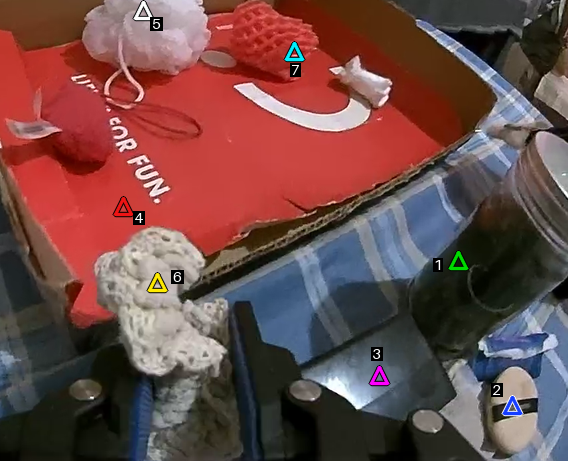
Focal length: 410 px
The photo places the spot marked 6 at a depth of 0.087m.
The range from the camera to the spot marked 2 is 0.199m.
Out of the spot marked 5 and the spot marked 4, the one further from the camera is the spot marked 5.
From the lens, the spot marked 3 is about 0.131m away.
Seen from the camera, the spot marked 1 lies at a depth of 0.189m.
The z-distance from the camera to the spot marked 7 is 0.313m.
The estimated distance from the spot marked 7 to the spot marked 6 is 0.278m.
